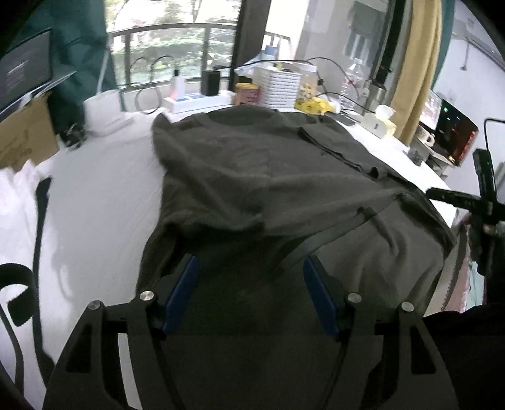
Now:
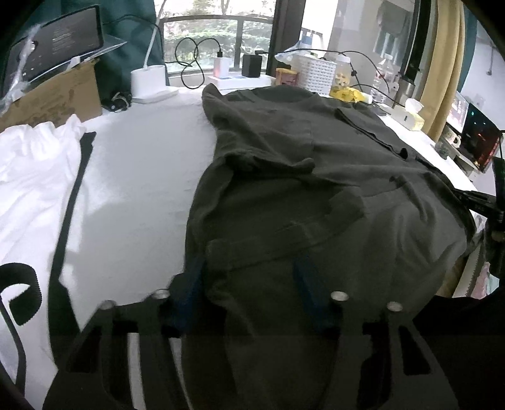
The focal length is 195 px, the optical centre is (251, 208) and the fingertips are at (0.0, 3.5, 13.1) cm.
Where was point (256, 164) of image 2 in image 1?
[198, 230]
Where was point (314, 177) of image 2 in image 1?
[265, 235]
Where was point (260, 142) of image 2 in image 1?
[206, 194]
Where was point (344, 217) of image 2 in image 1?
[299, 277]
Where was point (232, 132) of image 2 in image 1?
[177, 181]
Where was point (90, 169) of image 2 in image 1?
[47, 228]
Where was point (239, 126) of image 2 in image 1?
[184, 174]
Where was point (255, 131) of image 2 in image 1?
[201, 178]
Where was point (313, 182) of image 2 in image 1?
[265, 241]
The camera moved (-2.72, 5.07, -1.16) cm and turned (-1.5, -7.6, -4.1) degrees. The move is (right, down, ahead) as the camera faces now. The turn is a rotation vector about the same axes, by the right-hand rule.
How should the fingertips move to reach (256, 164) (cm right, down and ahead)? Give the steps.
In image 1: (198, 230)
Lens distortion: small
Corrected for the turn = (198, 230) rotated by (1.5, 7.6, 4.1) degrees = (224, 221)
Shift in y = 221 − 164 = 57 px
Pixels from centre = 221 − 208 = 13 px
Depth = (focal length × move down − pixels from centre × move ahead) / shift = (195 × 5.07 − 13 × (-1.16)) / 57 = (988.65 − (-15.08)) / 57 = 1003.73 / 57 = 17.6 cm
Right of the camera ≈ 0.5 cm
Down from the camera ≈ -4.1 cm
Offset = (right, down, depth) − fingertips = (0.5, -4.1, 17.6) − (0.0, 3.5, 13.1) = (0.5, -7.6, 4.5) cm
Would closing now pinch that exact spot? no
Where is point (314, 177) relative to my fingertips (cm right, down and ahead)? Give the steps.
In image 1: (265, 235)
Lens distortion: small
Corrected for the turn = (265, 235) rotated by (1.5, 7.6, 4.1) degrees = (289, 232)
Shift in y = 232 − 177 = 55 px
Pixels from centre = 232 − 208 = 24 px
Depth = (focal length × move down − pixels from centre × move ahead) / shift = (195 × 5.07 − 24 × (-1.16)) / 55 = (988.65 − (-27.84)) / 55 = 1016.49 / 55 = 18.5 cm
Right of the camera ≈ 6.2 cm
Down from the camera ≈ -3.1 cm
Offset = (right, down, depth) − fingertips = (6.2, -3.1, 18.5) − (0.0, 3.5, 13.1) = (6.2, -6.6, 5.4) cm
Would closing now pinch that exact spot? no
